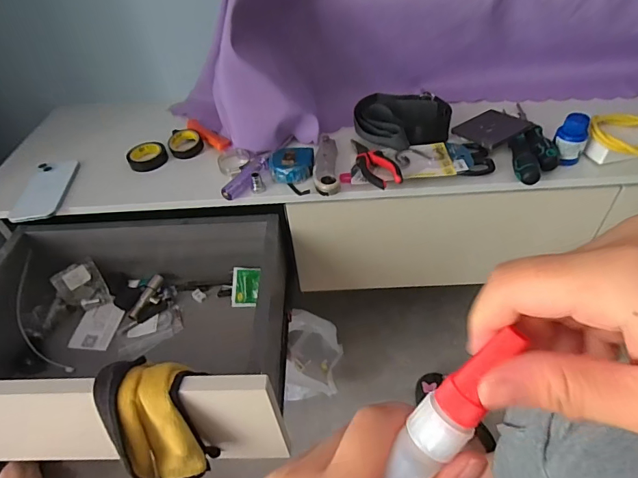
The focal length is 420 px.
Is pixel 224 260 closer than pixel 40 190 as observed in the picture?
No

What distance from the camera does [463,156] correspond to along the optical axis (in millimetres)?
626

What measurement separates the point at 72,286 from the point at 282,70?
50.7cm

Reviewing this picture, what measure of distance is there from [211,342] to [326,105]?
462 millimetres

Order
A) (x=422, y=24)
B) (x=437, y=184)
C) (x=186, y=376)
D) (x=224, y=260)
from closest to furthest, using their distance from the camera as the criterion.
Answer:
1. (x=186, y=376)
2. (x=437, y=184)
3. (x=422, y=24)
4. (x=224, y=260)

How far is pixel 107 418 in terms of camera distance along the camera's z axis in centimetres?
43.8

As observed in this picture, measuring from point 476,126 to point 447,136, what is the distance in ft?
0.15

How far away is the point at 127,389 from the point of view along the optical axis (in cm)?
43.5

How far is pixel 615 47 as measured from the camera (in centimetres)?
72.3

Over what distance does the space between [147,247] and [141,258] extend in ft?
0.08

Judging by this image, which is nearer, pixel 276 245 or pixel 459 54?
pixel 276 245

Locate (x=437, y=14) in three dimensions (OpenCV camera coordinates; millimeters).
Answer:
(192, -365, 673)

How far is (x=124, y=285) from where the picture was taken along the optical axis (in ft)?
2.47

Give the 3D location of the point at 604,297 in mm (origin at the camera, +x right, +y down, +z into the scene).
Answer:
(81, 17, 120)

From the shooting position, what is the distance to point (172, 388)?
444 millimetres

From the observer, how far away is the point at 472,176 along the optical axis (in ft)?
2.02

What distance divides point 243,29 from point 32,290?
1.777 feet

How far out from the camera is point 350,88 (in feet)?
2.44

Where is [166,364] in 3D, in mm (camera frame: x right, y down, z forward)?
(-170, 140, 463)

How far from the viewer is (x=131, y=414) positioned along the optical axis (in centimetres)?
44.0

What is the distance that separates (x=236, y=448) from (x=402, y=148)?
498mm

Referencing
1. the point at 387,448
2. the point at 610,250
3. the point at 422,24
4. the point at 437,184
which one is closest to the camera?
the point at 610,250

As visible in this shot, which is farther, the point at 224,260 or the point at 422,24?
the point at 224,260
